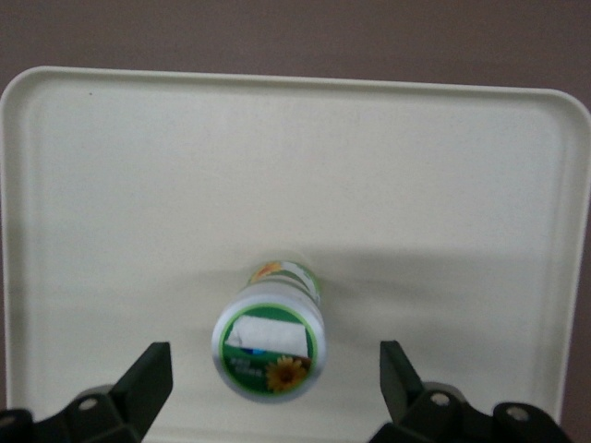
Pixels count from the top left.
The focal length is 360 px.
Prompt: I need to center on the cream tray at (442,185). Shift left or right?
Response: Right, no doubt.

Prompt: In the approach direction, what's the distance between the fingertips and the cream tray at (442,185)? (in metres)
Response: 0.09 metres.

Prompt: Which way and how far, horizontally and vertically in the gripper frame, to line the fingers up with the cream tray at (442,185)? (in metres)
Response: The gripper should go 0.10 metres right and 0.07 metres up.

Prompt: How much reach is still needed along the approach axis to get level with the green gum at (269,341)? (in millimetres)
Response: 8 millimetres in the pointing direction.

